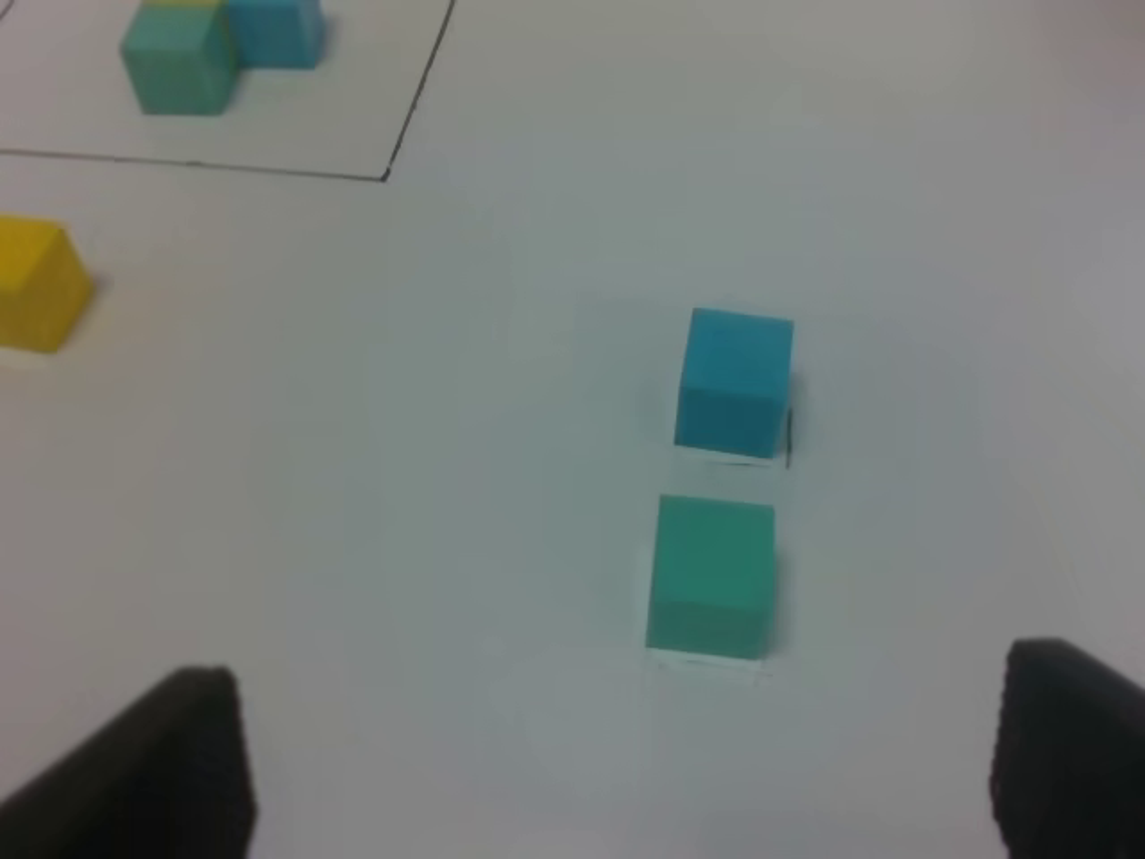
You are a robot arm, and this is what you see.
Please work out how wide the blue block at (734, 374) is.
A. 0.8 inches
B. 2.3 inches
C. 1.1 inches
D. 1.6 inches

D. 1.6 inches

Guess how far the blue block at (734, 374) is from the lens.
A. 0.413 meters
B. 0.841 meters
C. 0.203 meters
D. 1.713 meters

A. 0.413 meters

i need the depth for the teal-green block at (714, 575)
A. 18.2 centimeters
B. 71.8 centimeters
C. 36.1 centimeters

C. 36.1 centimeters

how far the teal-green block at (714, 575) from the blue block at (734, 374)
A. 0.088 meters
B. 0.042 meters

A. 0.088 meters

